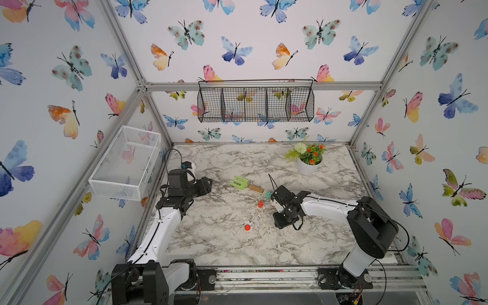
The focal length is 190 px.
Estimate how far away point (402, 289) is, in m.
0.735
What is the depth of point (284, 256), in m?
0.815
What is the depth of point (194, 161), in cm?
115.0
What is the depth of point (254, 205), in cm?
95.8
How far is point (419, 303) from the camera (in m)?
0.713
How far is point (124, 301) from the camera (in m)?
0.393
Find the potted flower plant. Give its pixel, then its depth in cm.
(308, 157), 99.3 cm
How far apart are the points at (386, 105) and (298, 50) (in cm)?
53.1
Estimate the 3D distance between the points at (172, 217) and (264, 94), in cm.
70.4
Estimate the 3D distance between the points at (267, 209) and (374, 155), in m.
0.670
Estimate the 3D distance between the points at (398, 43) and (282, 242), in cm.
100.0
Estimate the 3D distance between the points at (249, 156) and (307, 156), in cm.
34.9
